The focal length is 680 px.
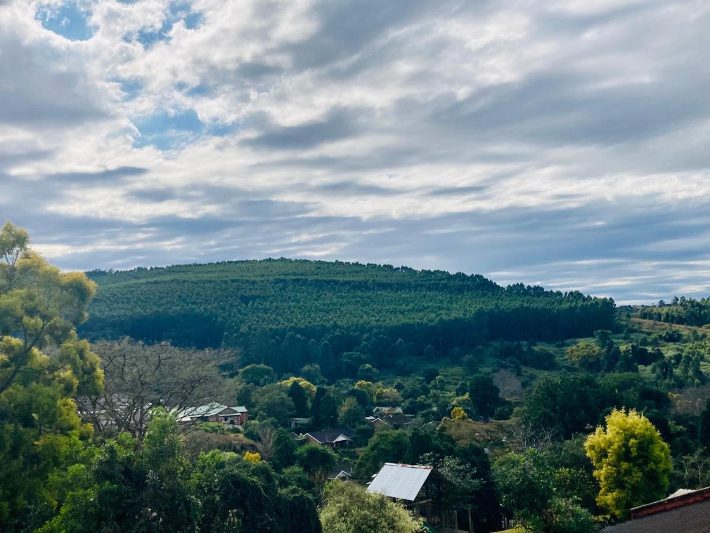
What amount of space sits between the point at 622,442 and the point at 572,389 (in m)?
16.4

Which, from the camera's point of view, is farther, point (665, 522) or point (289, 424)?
point (289, 424)

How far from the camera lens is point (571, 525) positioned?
71.6 ft

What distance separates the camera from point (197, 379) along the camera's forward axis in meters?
27.4

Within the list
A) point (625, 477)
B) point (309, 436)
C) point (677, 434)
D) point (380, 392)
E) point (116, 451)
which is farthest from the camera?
point (380, 392)

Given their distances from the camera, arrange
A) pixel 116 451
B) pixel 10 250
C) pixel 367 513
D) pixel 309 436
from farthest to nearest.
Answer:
pixel 309 436 > pixel 367 513 > pixel 10 250 > pixel 116 451

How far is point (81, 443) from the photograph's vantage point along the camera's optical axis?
15500 millimetres

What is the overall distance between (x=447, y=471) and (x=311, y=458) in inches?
446

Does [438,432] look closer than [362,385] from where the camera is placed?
Yes

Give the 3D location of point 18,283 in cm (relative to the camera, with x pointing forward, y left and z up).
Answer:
(1683, 833, -42)

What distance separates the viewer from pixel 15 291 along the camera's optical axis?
16.4 metres

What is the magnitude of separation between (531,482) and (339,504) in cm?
633

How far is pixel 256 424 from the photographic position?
156ft

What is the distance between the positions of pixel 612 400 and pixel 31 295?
35510 millimetres

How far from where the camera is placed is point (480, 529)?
98.3ft

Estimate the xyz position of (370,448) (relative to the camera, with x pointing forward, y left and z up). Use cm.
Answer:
(3638, -81, -971)

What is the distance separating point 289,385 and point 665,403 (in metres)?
31.2

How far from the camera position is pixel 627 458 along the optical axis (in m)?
25.8

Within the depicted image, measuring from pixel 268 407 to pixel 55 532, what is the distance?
41.9 meters

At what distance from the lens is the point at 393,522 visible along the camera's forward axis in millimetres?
20297

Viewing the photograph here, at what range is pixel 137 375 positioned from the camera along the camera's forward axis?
88.3 ft

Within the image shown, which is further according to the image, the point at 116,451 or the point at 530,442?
the point at 530,442

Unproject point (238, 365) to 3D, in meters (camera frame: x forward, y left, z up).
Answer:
(79.75, 13.72, -11.64)
